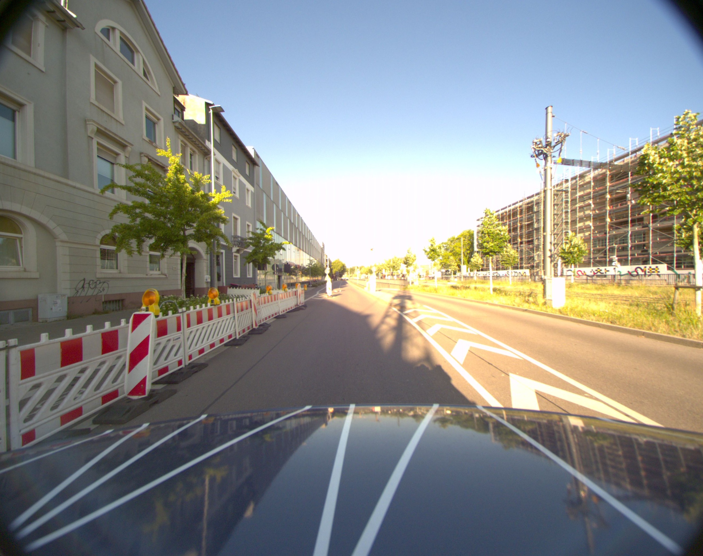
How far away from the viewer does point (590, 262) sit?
4559cm

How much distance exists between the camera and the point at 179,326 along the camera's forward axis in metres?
4.07

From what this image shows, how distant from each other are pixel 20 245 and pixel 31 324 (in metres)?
2.63

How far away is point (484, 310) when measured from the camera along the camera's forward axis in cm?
1147

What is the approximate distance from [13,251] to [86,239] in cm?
193

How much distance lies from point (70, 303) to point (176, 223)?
16.6 feet

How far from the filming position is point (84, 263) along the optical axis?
32.3 ft

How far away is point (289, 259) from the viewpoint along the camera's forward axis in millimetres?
47677

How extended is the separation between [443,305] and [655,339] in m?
8.25

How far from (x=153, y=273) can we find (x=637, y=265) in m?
56.5

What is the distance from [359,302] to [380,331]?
970 centimetres

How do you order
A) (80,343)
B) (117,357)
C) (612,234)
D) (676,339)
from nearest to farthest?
(80,343), (117,357), (676,339), (612,234)

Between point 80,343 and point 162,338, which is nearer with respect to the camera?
point 80,343

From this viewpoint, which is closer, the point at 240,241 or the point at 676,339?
the point at 676,339

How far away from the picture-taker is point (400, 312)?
11582mm

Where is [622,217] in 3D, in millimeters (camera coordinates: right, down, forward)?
(49646, -11585, 45520)

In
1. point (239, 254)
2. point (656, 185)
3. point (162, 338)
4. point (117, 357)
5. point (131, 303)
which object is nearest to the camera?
point (117, 357)

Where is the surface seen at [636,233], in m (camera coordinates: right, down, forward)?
(44.12, -7.34, 38.33)

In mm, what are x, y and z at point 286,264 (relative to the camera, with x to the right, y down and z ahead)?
(-12174, -3067, 45432)

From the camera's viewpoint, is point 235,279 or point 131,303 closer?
point 131,303

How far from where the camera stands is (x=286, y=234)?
149 feet

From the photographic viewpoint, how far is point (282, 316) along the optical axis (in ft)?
35.6

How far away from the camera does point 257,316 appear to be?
7901 mm
